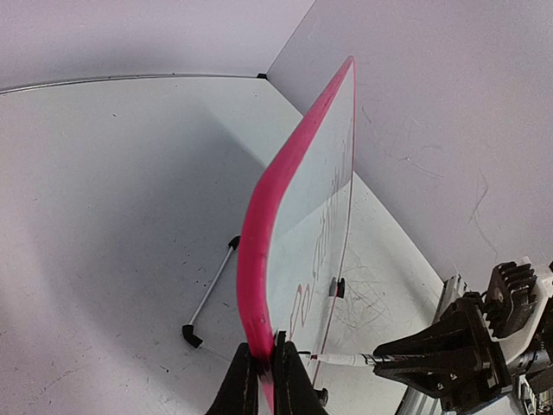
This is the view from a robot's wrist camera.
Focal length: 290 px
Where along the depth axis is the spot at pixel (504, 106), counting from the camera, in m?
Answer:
It's 0.453 m away.
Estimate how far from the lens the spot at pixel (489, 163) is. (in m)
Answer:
I'd say 0.506 m.
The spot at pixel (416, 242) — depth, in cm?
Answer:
I'd estimate 65.4 cm.
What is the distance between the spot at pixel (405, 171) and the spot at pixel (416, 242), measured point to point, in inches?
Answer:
roughly 6.9 in
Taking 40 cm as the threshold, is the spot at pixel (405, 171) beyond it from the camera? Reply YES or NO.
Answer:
YES
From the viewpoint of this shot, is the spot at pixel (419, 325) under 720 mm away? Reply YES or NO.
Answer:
YES
